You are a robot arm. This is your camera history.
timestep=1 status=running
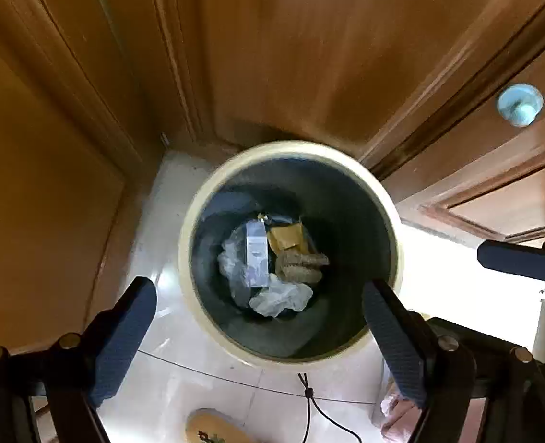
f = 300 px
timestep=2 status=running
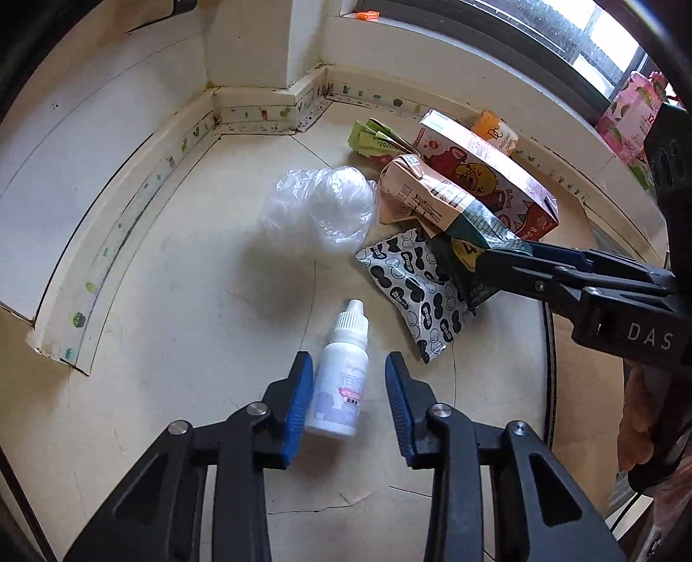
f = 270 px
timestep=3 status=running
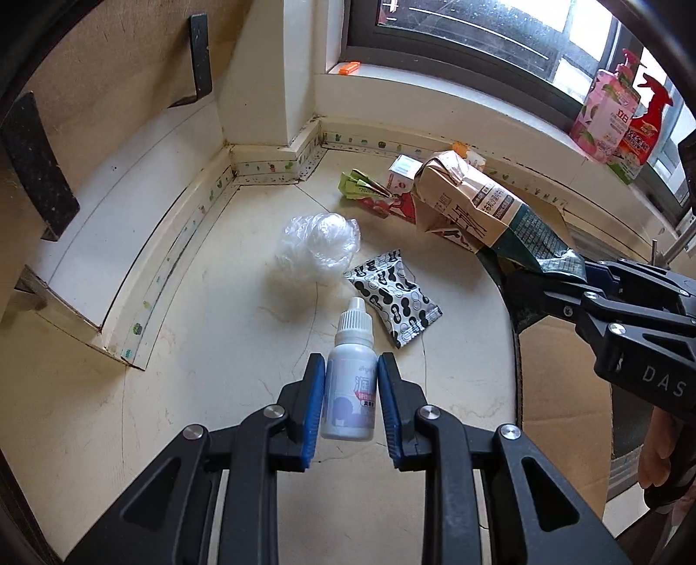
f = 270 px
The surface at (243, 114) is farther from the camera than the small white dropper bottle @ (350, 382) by 5.2 in.
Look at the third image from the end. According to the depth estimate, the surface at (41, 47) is 5.3 in from the camera.
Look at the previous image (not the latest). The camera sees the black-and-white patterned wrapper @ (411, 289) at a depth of 5.6 in.
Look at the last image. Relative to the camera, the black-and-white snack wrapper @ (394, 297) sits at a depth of 8.1 in.
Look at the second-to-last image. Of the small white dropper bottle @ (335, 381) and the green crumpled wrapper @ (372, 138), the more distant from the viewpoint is the green crumpled wrapper.
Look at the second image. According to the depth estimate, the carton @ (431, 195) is 5.6 in from the camera.
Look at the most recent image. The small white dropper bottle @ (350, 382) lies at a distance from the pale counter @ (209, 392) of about 5.2 in.
